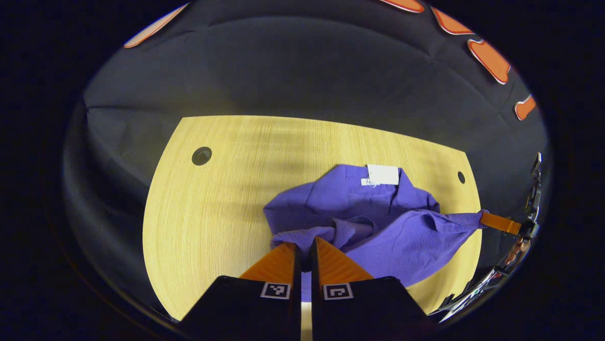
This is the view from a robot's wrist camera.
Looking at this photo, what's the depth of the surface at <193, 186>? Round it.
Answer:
Approximately 32 centimetres.
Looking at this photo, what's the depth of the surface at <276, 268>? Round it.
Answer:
Approximately 9 centimetres.
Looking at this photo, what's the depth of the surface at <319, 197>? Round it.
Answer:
Approximately 32 centimetres.
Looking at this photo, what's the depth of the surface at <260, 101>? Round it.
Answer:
Approximately 35 centimetres.
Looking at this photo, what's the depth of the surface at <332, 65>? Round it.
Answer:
Approximately 23 centimetres.
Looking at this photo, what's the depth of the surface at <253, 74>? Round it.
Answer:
Approximately 26 centimetres.
